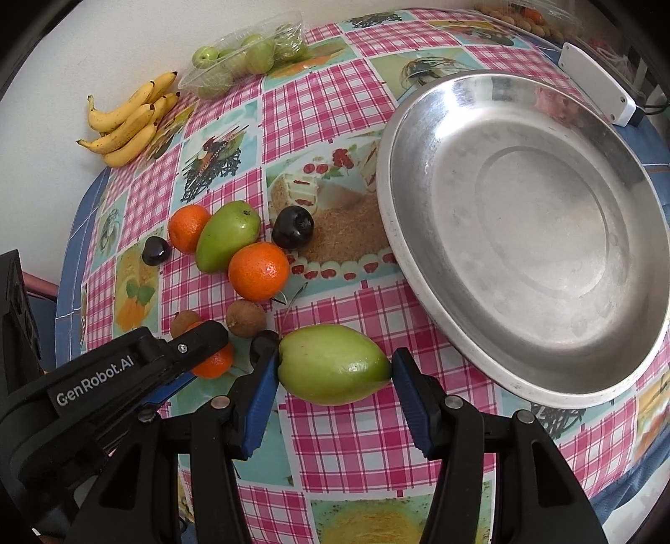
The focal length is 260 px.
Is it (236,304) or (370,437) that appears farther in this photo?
(236,304)

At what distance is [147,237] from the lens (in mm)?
236

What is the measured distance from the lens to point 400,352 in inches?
4.07

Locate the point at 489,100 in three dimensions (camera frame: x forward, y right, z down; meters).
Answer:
(0.134, 0.124, -0.149)

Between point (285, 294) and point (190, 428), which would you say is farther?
point (285, 294)

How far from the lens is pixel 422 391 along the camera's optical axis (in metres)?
0.079

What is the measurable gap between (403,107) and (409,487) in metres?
0.235

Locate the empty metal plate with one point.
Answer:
[619, 376]

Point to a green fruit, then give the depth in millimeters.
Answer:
(332, 364), 102 millimeters

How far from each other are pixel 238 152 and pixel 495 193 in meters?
0.227

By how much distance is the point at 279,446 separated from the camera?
142 millimetres

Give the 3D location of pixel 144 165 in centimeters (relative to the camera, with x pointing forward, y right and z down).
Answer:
(28.9, -29.9, -19.4)

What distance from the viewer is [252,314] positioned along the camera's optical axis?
0.488ft

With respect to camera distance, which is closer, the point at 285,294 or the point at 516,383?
the point at 516,383

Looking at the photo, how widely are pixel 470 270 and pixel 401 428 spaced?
0.098 meters

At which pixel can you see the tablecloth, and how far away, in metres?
[356, 301], 0.150 metres

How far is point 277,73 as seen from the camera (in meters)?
0.235

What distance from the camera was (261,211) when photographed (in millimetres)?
187

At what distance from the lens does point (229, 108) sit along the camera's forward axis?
24.2 centimetres

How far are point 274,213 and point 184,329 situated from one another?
0.108 meters
